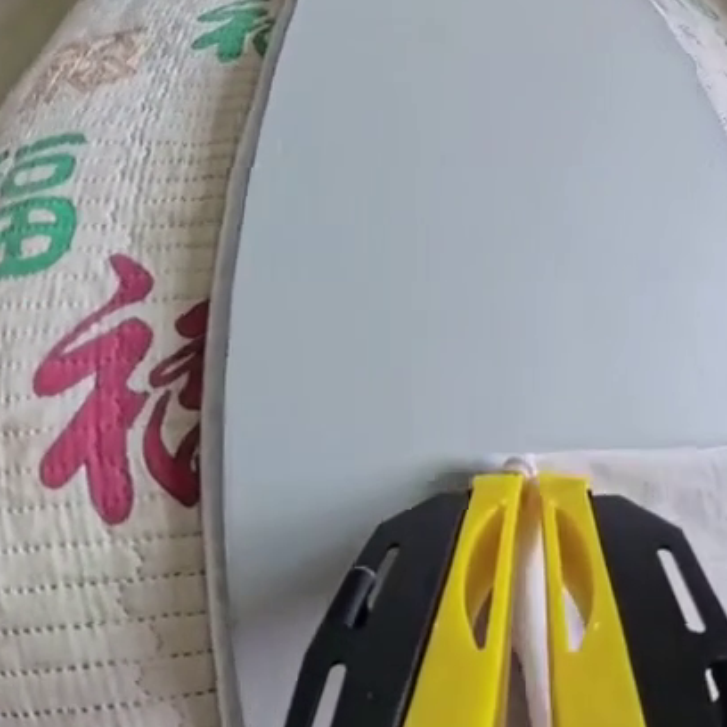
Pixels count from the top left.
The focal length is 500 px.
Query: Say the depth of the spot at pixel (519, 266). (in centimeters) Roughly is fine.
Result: 24 centimeters.
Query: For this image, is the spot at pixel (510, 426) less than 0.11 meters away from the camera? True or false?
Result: False.
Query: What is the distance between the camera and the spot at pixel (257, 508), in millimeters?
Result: 166 millimeters.
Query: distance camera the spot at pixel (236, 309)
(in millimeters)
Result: 196 millimeters.
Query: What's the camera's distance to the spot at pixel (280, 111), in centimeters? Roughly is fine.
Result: 25 centimeters.
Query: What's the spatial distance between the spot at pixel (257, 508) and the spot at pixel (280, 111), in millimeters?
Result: 191 millimeters.
